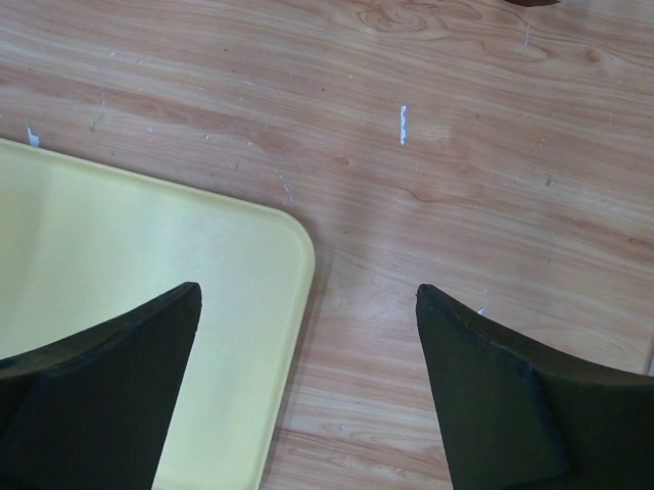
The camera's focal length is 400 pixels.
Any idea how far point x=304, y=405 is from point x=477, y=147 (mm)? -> 216 mm
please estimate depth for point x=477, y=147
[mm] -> 269 mm
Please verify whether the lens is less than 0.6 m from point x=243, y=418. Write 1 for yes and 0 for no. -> 1
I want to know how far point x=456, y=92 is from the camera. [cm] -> 26.7 cm
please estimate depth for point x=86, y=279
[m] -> 0.272 m
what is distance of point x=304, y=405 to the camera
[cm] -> 27.9 cm
